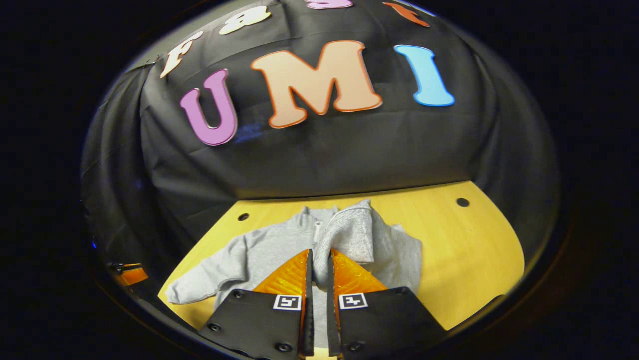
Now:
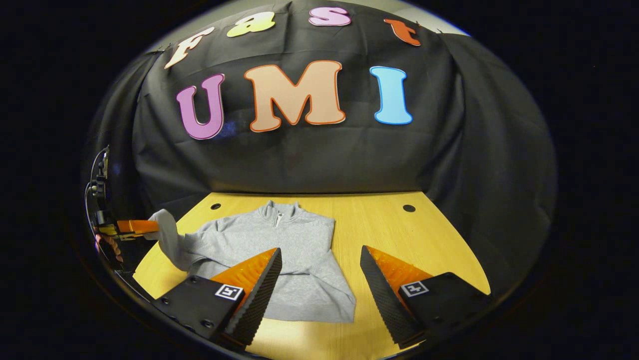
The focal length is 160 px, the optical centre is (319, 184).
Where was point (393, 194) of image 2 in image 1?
[443, 186]
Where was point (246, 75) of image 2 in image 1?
[253, 65]
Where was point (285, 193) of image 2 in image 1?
[321, 196]
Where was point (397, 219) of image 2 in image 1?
[452, 217]
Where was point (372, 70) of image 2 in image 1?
[397, 48]
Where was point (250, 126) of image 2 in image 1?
[270, 123]
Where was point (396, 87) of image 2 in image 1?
[428, 66]
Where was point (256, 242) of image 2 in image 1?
hidden
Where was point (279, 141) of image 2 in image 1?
[307, 137]
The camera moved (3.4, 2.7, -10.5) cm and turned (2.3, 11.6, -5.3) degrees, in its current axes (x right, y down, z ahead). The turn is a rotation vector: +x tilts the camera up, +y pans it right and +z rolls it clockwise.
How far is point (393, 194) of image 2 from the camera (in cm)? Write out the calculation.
In image 1: (443, 186)
Lens distortion: too large to triangulate
Depth by eye ≈ 71.3 cm
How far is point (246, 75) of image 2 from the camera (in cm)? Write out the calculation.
In image 1: (253, 65)
Lens distortion: too large to triangulate
Depth by eye ≈ 44.0 cm
